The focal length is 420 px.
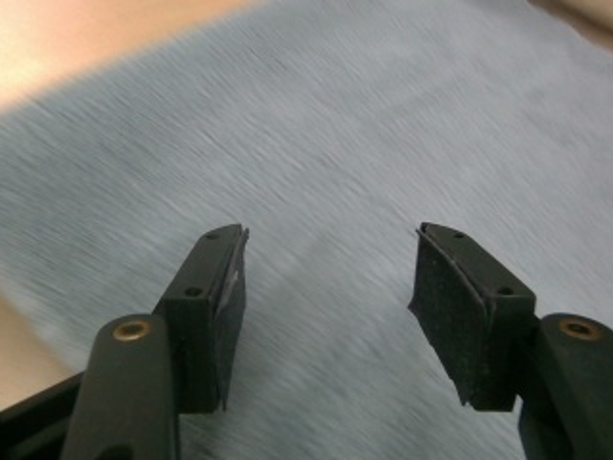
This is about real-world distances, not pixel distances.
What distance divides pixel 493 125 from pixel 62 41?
21.7 centimetres

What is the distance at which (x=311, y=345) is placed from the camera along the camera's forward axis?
5.37 inches

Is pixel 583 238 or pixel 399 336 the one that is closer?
pixel 399 336

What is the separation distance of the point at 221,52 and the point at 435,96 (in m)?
0.116

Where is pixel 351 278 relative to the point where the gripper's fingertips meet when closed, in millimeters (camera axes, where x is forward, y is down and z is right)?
(39, 10, 11)

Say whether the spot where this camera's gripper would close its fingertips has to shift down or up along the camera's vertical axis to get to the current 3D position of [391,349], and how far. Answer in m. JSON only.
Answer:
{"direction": "down", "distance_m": 0.034}

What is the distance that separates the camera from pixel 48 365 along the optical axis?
109mm

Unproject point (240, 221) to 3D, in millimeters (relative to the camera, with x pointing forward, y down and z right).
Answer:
(155, -3, -25)

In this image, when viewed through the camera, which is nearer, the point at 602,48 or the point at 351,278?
the point at 351,278

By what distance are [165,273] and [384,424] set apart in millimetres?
83

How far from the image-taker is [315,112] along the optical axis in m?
0.197

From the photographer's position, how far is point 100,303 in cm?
11.9

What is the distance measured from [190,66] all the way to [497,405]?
0.174m

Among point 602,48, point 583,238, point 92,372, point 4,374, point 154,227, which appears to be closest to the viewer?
point 92,372

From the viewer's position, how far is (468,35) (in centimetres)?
27.4

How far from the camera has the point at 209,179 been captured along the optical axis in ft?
0.529

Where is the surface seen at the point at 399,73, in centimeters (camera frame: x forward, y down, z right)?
(23.0, -8.6, 5.1)

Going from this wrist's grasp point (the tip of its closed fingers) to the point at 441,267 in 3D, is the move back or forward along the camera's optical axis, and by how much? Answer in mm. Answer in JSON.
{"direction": "back", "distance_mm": 25}

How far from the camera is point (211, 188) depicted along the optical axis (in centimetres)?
15.9

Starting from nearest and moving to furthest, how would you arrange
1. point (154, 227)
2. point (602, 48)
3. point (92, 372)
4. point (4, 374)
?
point (92, 372), point (4, 374), point (154, 227), point (602, 48)

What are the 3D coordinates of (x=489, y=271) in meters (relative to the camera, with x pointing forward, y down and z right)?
(0.079, 0.008, 0.034)

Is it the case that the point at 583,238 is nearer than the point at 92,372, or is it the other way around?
the point at 92,372

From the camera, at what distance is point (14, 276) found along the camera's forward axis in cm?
12.0

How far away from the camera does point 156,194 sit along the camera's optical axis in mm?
151

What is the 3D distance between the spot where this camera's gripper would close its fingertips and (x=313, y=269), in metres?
0.038

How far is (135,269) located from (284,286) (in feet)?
0.163

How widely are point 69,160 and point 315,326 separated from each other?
0.345 ft
